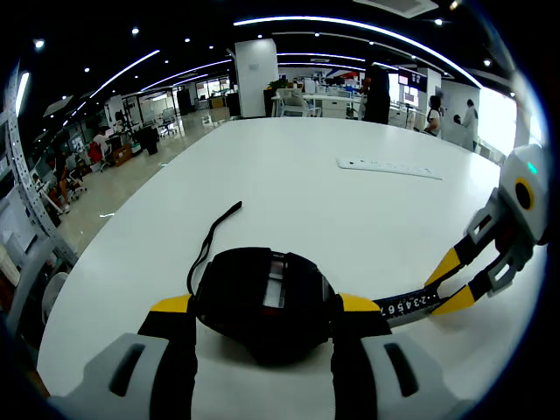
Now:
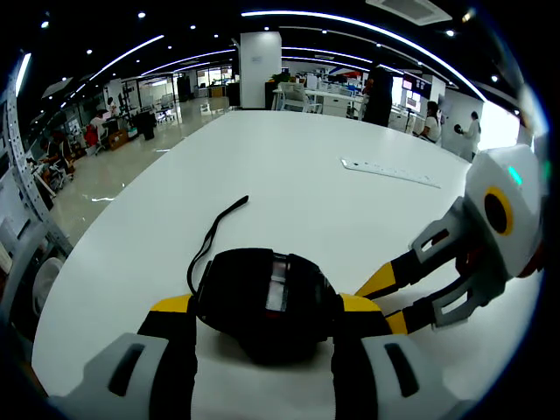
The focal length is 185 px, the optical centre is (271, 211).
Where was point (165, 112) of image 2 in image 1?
[167, 126]
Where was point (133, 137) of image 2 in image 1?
[137, 153]
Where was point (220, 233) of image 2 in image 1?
[216, 238]
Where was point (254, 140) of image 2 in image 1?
[252, 147]
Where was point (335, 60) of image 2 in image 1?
[331, 63]
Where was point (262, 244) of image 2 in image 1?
[259, 244]
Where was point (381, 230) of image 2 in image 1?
[383, 226]
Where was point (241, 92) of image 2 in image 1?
[241, 101]
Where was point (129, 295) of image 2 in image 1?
[131, 301]
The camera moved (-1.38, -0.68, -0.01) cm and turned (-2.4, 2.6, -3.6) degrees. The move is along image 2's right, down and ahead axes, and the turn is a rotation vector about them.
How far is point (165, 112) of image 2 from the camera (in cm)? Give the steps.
Same point in image 1: (167, 126)
Lens distortion: too large to triangulate
Estimated depth ~ 394.4 cm
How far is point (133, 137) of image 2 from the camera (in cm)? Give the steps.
Same point in image 1: (137, 153)
Lens distortion: too large to triangulate
Estimated depth ~ 315.9 cm
